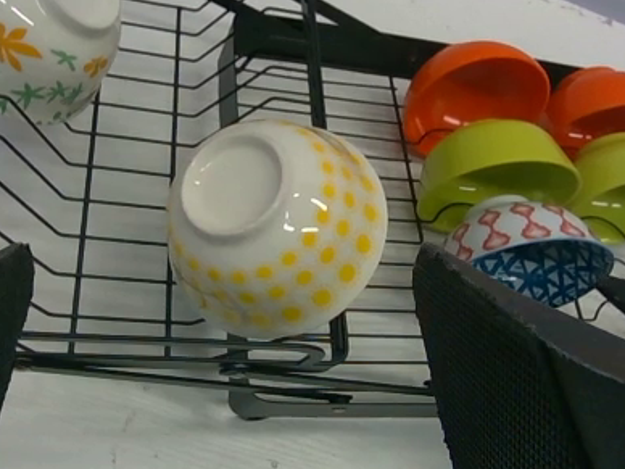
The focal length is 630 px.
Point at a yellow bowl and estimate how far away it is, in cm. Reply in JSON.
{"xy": [492, 157], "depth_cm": 41.0}
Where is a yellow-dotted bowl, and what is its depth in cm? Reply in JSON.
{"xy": [277, 203], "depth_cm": 25.6}
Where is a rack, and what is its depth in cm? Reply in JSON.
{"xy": [231, 39], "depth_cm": 45.1}
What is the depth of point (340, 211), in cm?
26.5
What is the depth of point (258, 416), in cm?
38.0
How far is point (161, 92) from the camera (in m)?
0.49
